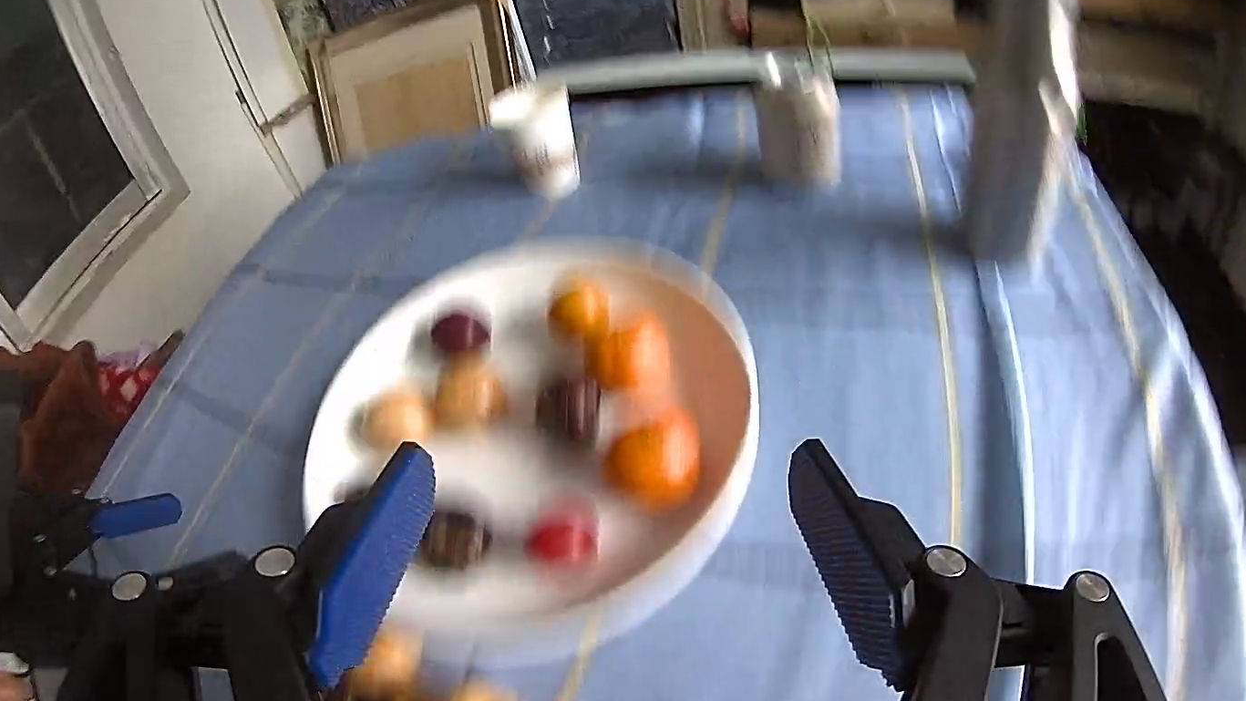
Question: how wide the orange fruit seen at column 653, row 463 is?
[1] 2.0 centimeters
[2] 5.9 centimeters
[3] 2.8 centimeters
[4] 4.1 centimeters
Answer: [4]

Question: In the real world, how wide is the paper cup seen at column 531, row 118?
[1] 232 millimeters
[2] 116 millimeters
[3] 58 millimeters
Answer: [3]

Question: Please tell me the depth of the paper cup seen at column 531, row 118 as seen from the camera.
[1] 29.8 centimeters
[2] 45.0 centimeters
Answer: [2]

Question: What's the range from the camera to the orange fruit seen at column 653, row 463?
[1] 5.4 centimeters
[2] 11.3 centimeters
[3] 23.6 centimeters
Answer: [3]

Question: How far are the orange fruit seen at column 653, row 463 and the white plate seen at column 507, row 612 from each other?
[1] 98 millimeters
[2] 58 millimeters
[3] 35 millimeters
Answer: [1]

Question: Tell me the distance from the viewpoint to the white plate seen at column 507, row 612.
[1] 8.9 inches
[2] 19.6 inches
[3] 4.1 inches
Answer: [1]

